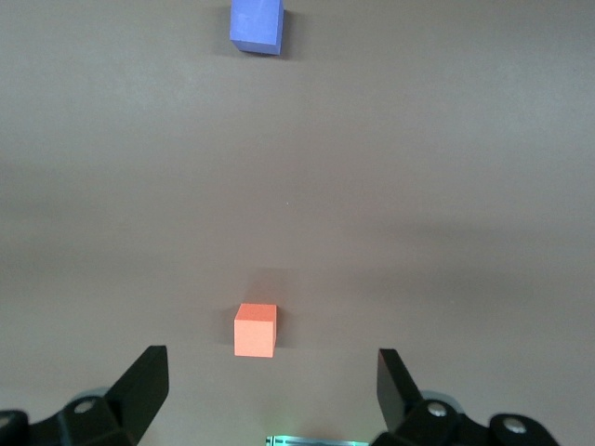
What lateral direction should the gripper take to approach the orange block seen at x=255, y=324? Left
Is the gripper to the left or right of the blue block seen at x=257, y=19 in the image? Right
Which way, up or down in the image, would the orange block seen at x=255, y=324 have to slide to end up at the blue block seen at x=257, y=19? Up
